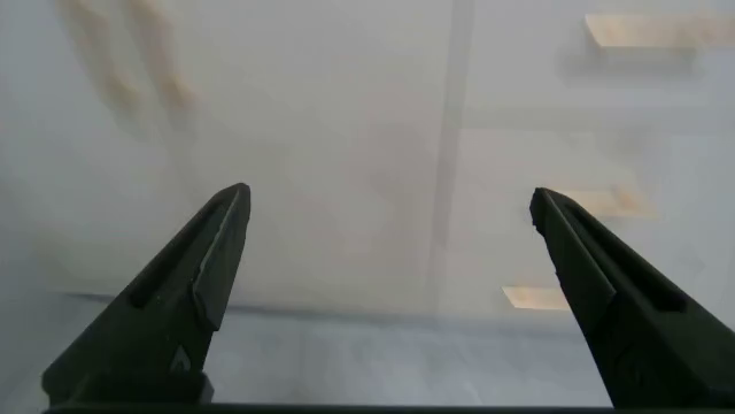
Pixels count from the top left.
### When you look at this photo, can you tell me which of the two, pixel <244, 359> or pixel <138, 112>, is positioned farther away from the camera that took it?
pixel <244, 359>

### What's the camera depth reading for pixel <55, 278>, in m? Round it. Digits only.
0.83

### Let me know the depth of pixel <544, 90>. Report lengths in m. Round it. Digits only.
0.48

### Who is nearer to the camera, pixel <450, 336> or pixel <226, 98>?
pixel <226, 98>

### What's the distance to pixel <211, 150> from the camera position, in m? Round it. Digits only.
0.58

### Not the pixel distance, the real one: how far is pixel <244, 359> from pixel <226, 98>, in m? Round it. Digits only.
0.51

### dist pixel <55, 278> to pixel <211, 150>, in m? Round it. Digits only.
0.58

